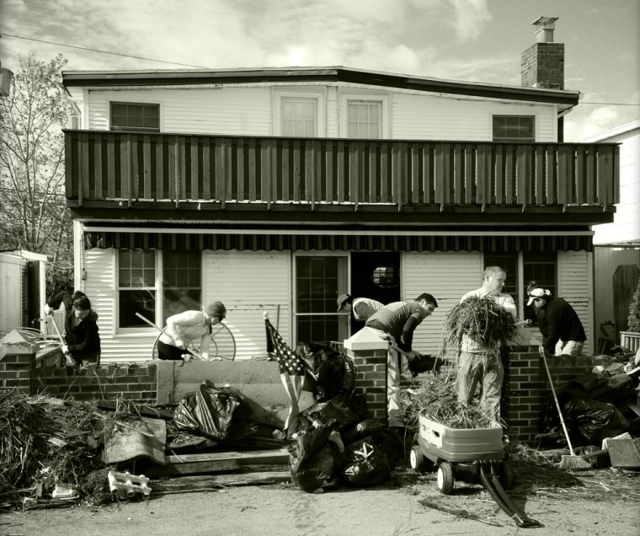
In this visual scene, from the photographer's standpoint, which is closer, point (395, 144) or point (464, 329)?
point (464, 329)

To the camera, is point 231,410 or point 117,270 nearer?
point 231,410

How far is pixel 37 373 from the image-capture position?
6.40 m

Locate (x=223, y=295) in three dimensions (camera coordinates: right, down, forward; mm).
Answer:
(-1802, 511, 11930)

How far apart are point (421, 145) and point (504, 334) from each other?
20.1 feet

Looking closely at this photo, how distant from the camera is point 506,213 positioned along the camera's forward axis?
1183cm

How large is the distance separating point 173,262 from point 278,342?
5808 millimetres

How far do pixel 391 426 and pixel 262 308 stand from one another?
5.70 metres

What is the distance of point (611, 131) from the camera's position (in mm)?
17734

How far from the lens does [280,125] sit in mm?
12625

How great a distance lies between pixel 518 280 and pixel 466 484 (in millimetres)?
7628

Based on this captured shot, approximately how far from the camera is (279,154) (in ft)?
37.4

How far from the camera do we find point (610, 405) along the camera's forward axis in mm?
6512

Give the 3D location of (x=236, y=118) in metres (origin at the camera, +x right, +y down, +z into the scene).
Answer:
(-1.63, -2.91, 12.44)

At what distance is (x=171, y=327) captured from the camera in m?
7.68

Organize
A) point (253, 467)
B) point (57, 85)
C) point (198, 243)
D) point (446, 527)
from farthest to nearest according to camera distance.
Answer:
point (57, 85)
point (198, 243)
point (253, 467)
point (446, 527)

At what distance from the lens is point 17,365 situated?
20.3ft

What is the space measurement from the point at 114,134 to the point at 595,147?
8762mm

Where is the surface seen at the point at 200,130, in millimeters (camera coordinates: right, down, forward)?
(-2316, -2657, 12320)

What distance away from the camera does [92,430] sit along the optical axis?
5.84m

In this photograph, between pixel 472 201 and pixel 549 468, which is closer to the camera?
pixel 549 468

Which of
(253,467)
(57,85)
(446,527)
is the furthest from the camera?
(57,85)

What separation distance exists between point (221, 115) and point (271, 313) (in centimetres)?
396
